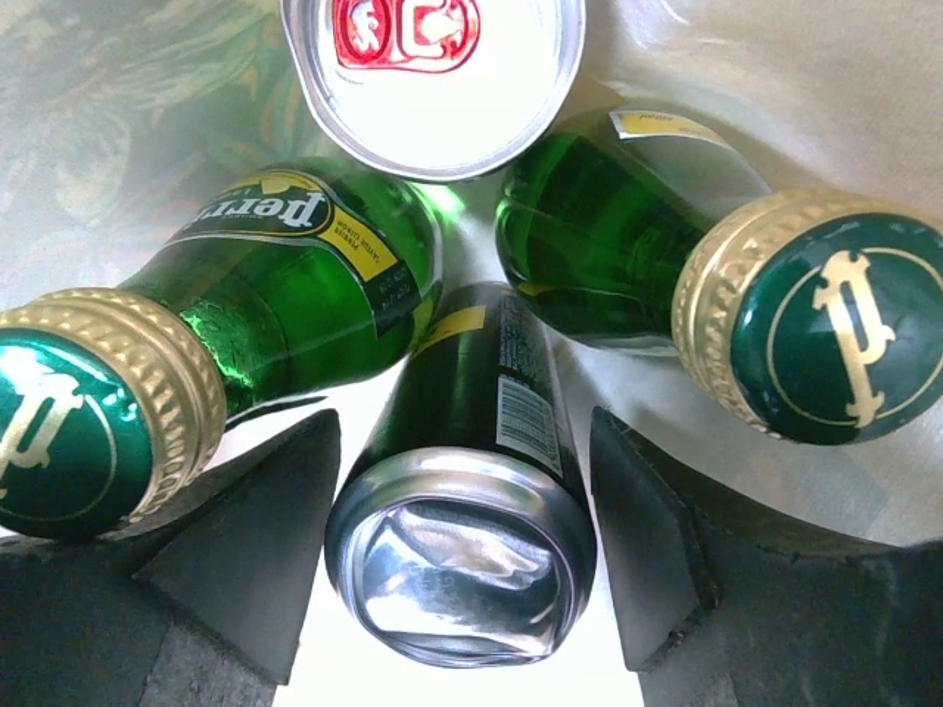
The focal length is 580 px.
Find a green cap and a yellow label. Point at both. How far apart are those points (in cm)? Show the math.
Green cap: pixel (811, 295), depth ≈ 5.6 cm
Yellow label: pixel (634, 124), depth ≈ 12.3 cm
Difference in the image plane ≈ 4.3 cm
Depth difference = 12.3 − 5.6 = 6.7 cm
Straight-line distance = √(difference in the image plane² + depth difference²) = √(4.3² + 6.7²) = 8.0 cm
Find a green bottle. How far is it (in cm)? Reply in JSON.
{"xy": [299, 286], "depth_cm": 11.6}
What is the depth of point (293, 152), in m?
0.20
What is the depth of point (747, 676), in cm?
6.3
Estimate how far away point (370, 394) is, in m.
0.25
